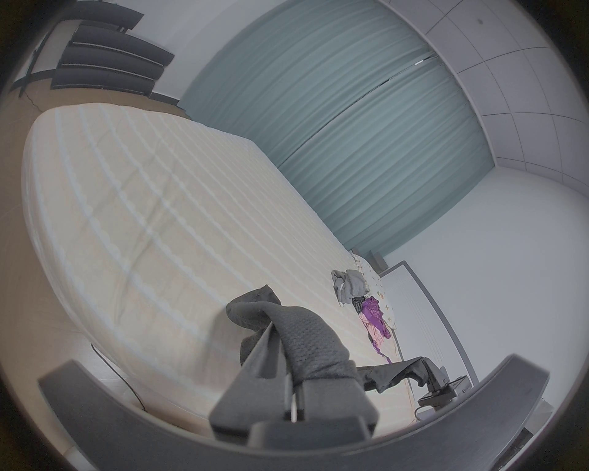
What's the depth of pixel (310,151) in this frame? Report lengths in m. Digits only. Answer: 1.52
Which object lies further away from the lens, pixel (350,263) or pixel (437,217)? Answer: pixel (437,217)
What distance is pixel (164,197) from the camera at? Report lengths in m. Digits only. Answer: 0.28
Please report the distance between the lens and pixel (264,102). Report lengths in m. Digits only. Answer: 1.36
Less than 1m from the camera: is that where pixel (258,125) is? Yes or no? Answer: No
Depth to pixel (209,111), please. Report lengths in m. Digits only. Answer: 1.44
